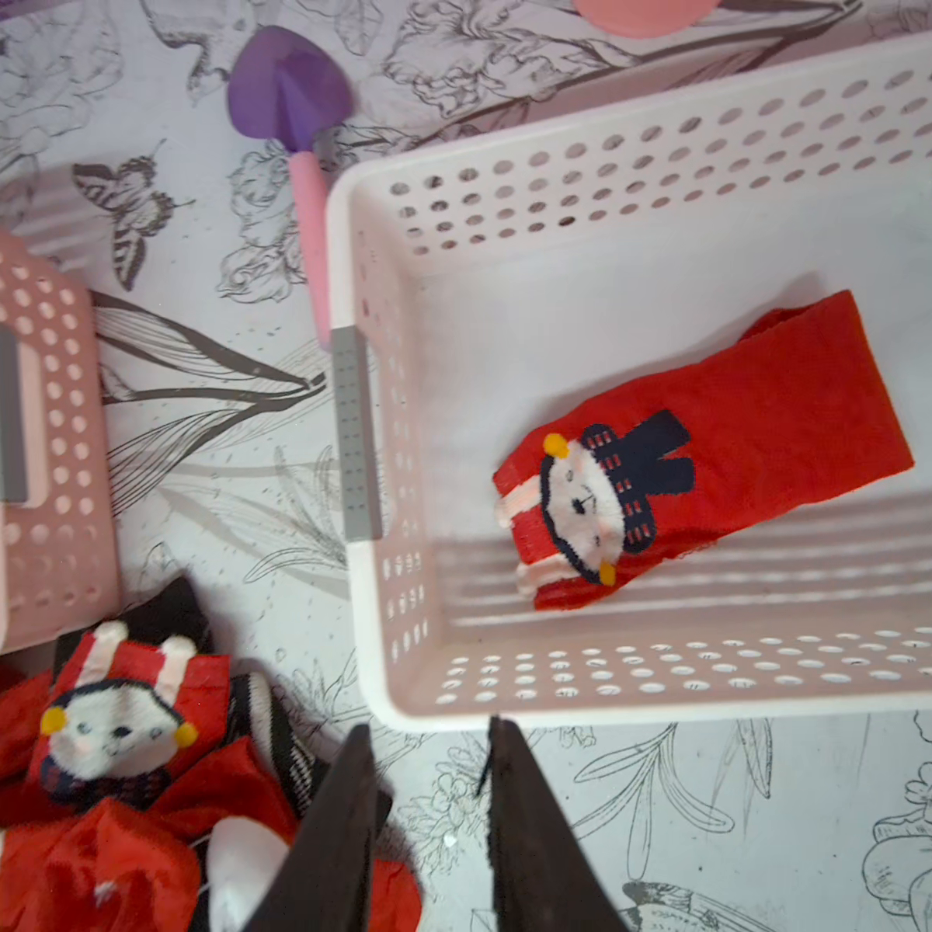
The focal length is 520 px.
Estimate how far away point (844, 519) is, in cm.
23.9
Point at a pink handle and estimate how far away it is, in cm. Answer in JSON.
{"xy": [307, 179], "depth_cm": 28.5}
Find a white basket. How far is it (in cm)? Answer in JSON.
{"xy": [550, 260], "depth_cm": 27.9}
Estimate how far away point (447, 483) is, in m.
0.27
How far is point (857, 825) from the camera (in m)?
0.23
